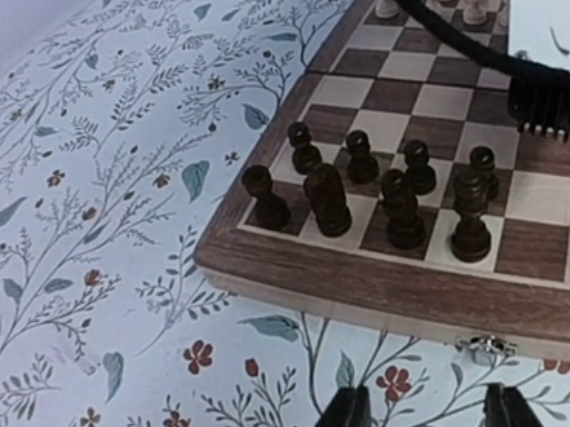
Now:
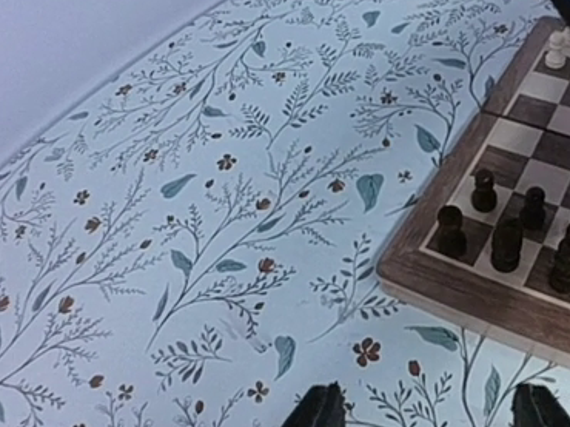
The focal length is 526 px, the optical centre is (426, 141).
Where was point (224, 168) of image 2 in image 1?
[53, 185]
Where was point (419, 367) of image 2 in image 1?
[257, 366]
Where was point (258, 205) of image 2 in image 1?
[84, 216]
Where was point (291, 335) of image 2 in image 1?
[119, 350]
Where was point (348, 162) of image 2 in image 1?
[174, 154]
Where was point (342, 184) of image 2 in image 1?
[167, 178]
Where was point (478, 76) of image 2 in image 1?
[310, 45]
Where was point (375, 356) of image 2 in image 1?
[207, 361]
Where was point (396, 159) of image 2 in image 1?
[223, 142]
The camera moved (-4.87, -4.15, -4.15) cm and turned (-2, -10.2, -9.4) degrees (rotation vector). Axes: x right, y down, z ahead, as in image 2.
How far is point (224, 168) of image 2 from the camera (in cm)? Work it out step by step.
Same point in image 1: (53, 185)
Lens distortion: too large to triangulate
Depth by eye ≈ 39.5 cm
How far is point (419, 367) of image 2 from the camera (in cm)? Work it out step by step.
Same point in image 1: (257, 366)
Lens distortion: too large to triangulate
Depth by eye ≈ 27.4 cm
